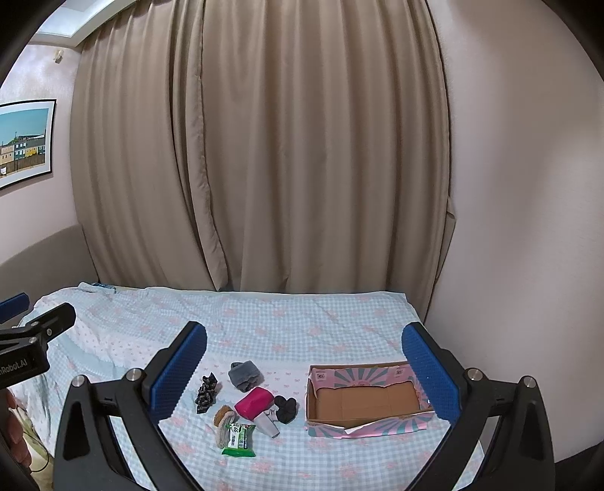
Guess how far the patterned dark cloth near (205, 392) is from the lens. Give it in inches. 20.8 in.
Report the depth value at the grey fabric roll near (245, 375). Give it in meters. 0.578 m.
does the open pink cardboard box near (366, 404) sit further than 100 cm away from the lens No.
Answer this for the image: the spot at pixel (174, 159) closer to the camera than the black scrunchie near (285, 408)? No.
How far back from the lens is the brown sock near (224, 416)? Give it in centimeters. 45.9 cm.
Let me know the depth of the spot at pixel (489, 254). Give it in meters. 0.590 m.
